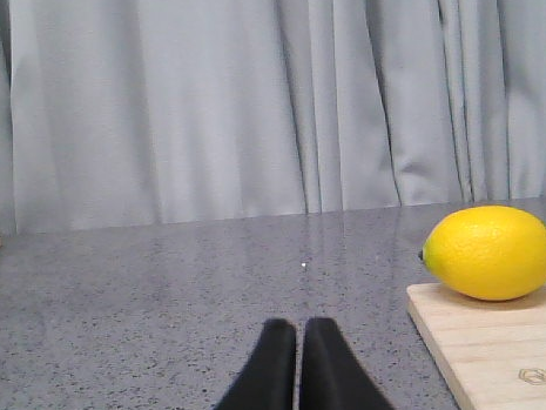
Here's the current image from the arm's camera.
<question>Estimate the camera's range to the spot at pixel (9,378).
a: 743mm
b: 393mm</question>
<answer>b: 393mm</answer>
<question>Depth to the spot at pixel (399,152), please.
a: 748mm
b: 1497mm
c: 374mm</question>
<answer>a: 748mm</answer>
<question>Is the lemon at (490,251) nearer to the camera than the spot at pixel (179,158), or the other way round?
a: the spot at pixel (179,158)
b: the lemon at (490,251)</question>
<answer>b: the lemon at (490,251)</answer>
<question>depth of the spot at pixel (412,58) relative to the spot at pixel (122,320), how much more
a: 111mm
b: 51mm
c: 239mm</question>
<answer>c: 239mm</answer>
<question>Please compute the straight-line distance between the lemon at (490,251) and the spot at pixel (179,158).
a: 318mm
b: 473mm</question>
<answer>b: 473mm</answer>
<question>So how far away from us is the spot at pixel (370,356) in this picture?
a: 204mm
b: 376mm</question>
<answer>b: 376mm</answer>
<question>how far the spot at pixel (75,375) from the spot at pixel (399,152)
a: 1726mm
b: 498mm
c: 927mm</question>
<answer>b: 498mm</answer>
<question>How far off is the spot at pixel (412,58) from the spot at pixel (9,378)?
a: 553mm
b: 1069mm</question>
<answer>a: 553mm</answer>
